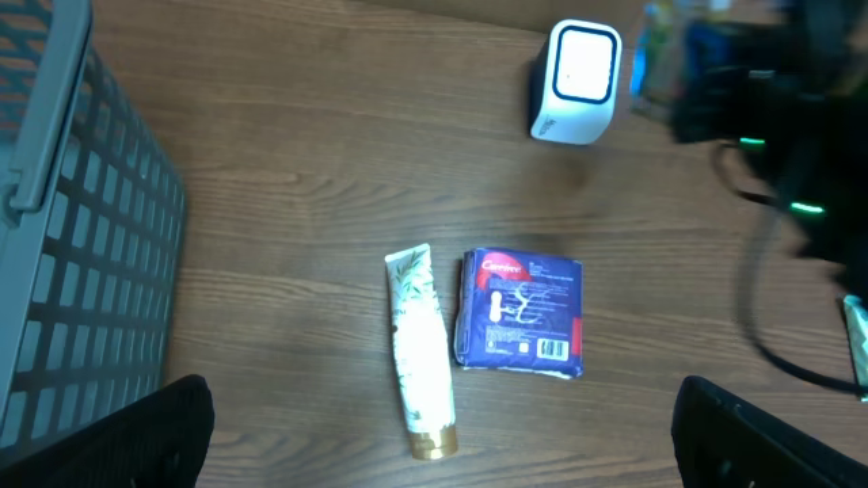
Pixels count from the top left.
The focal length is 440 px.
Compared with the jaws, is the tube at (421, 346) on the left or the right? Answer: left
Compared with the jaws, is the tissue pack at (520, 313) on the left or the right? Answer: right
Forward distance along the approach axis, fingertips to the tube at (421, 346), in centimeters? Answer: about 27.9cm
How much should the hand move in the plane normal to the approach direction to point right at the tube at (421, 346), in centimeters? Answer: left by 1.6cm / down by 21.2cm
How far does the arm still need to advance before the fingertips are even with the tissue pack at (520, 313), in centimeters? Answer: about 30.5cm
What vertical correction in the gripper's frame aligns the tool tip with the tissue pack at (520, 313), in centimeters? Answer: down by 19.0cm
